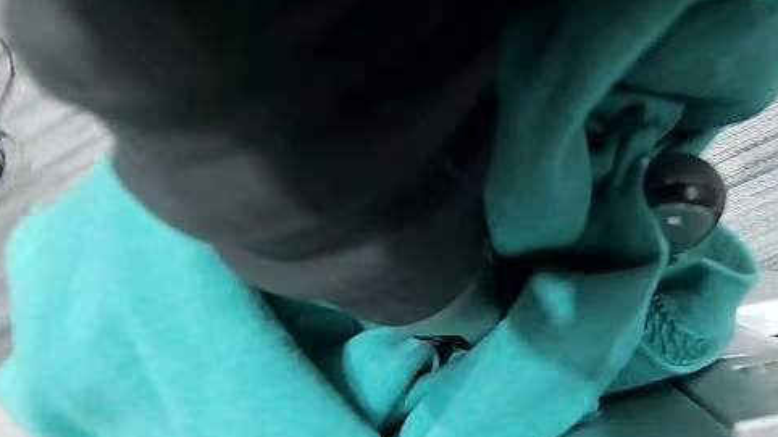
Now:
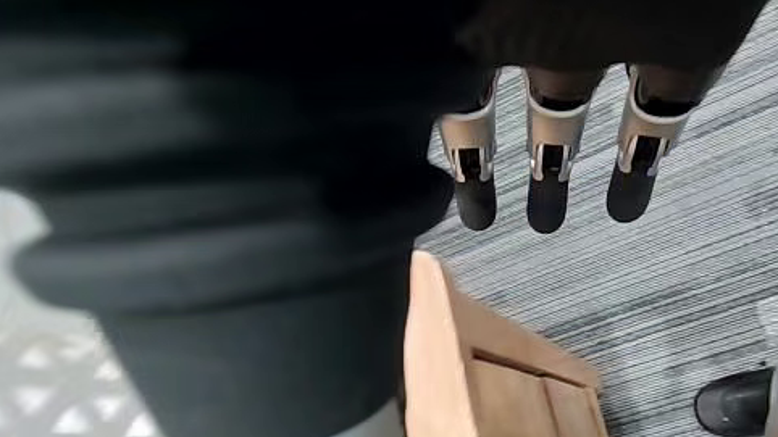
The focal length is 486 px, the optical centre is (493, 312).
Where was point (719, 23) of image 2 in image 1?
on the gripper
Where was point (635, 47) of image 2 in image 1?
on the gripper
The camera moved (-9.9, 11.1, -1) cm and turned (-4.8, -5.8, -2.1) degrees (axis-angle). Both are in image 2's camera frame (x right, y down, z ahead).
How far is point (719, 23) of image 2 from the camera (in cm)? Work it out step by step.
Same point in image 1: it moves with the camera, so can't triangulate
Depth ≈ 7.0 cm
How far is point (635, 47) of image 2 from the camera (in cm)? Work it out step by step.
Same point in image 1: it moves with the camera, so can't triangulate
Depth ≈ 7.3 cm
